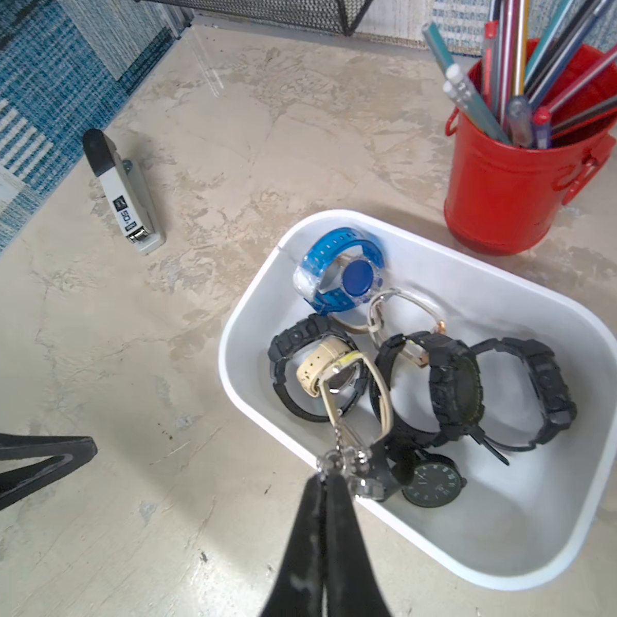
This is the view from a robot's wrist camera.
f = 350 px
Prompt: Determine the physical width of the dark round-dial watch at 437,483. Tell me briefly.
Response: The dark round-dial watch at 437,483: about 1.4 inches.

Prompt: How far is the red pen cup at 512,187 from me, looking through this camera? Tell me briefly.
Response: The camera is 9.5 inches from the red pen cup at 512,187.

